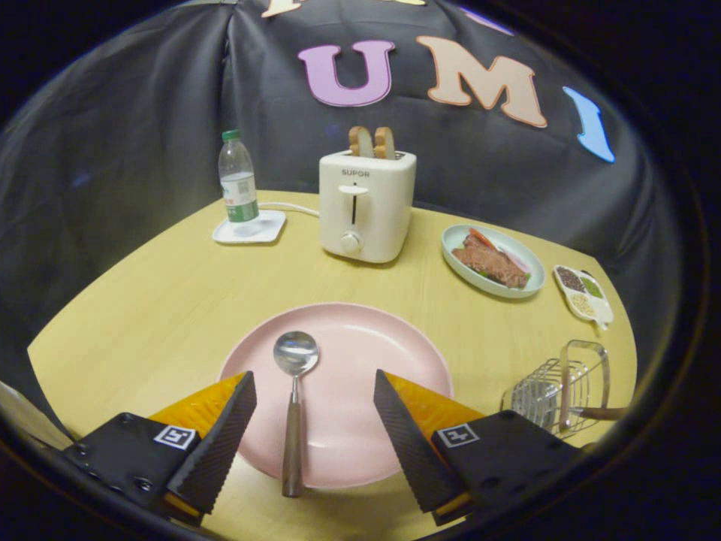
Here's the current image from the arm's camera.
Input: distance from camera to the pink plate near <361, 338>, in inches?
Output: It's about 9.7 in away.
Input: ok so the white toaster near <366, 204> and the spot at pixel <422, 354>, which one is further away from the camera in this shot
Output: It would be the white toaster near <366, 204>.
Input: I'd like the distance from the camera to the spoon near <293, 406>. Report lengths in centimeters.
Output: It's roughly 15.7 cm from the lens.
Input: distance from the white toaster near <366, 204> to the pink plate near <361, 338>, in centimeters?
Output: It comes to 18.9 cm.
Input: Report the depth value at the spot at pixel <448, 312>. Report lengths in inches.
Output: I'd estimate 11.8 in.
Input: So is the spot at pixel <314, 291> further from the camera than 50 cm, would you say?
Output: No.
